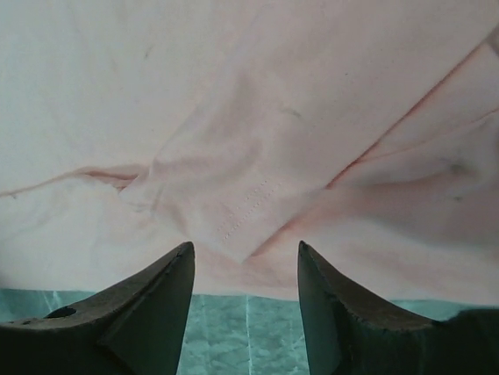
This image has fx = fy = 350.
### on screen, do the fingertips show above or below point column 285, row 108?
Below

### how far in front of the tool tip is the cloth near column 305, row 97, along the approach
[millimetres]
69 mm

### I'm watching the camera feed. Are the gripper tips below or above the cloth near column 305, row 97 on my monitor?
Below

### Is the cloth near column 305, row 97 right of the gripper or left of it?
Right

